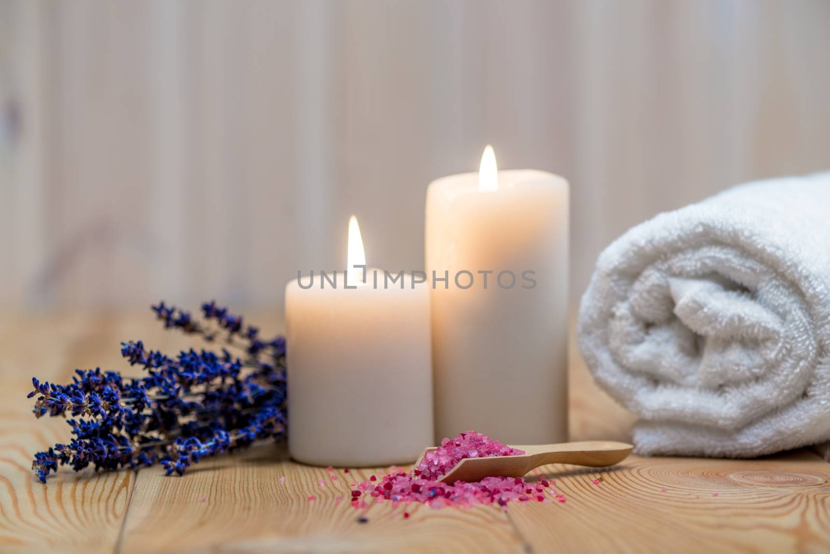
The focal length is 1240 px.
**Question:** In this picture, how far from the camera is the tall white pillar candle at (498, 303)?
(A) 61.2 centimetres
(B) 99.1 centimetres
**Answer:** A

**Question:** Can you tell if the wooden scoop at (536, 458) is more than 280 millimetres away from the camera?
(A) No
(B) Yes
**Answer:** B

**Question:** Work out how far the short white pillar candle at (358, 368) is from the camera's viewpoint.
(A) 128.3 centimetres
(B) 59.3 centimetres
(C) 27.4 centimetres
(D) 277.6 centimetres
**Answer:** B

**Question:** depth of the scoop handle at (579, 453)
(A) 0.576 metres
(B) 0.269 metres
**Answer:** A

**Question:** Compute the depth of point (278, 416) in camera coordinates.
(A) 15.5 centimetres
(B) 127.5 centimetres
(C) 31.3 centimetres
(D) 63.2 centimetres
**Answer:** D

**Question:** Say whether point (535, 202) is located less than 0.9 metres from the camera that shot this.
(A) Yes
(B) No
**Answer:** A

